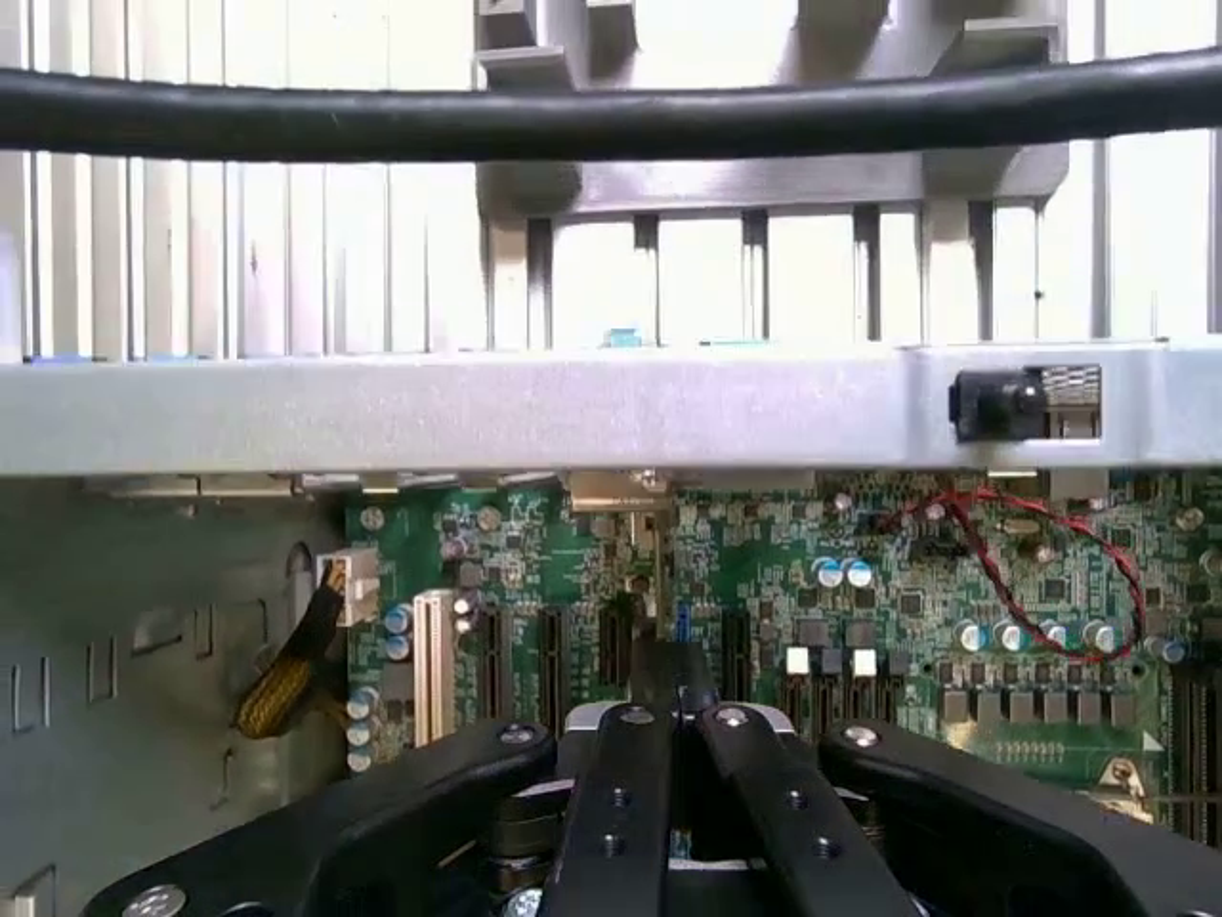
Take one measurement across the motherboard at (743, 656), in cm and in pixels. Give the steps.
Physical size ≈ 28.3 cm
Edge pixels: (348, 656), (1207, 656)
Apparent size = 1207 - 348 = 859 px
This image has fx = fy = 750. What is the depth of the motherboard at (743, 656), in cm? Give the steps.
Distance from the camera = focal length × physical size / apparent size = 750 × 28.3 / 859 = 24.7 cm
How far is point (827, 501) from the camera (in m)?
0.249
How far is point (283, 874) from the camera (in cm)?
7.5
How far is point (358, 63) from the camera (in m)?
0.282
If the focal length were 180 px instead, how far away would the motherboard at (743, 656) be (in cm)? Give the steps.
Distance from the camera = focal length × physical size / apparent size = 180 × 28.3 / 859 = 5.9 cm
